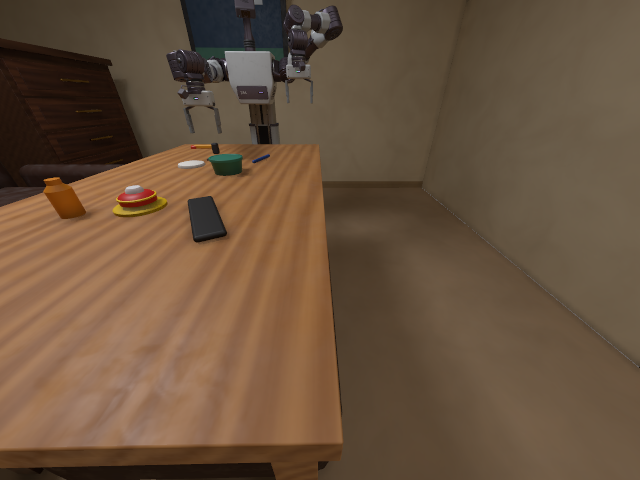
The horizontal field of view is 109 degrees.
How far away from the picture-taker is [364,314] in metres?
1.331

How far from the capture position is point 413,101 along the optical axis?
8.929 feet

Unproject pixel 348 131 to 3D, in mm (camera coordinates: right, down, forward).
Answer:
(361, -1375, 2881)

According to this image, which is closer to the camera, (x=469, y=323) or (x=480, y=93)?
(x=469, y=323)

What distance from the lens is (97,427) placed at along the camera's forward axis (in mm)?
186

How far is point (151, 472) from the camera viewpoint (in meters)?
0.632

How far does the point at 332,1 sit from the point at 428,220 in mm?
2394

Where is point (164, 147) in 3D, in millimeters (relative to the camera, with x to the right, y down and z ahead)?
(-2012, -1197, 2943)

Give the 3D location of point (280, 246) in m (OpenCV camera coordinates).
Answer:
(-0.072, 0.012, 0.416)

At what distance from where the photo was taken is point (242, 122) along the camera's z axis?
2.808 metres

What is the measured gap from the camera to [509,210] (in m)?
1.788

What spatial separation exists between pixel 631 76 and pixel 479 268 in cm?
120.9

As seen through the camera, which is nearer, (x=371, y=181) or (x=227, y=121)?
(x=227, y=121)

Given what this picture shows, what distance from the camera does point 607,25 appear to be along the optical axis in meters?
1.183

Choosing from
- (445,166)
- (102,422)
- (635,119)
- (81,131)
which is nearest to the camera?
(102,422)

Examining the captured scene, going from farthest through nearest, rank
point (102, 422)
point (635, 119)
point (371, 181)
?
1. point (371, 181)
2. point (635, 119)
3. point (102, 422)

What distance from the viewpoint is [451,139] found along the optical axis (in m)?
2.546

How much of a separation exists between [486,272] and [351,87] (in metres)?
2.388

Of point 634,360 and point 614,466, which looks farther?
point 634,360

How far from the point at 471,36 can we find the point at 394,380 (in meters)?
3.087

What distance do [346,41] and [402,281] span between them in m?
2.564

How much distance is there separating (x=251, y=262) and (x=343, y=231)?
1.831m

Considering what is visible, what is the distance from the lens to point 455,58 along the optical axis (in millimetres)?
2466
